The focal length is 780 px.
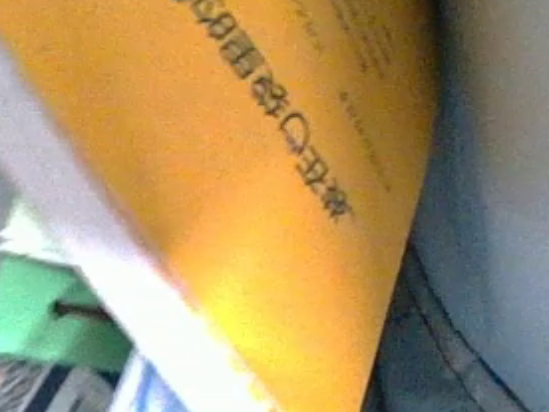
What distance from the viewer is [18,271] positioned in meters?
0.158

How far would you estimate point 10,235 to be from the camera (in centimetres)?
15.6

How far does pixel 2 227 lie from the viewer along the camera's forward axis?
0.156m

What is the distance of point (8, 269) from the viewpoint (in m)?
0.156
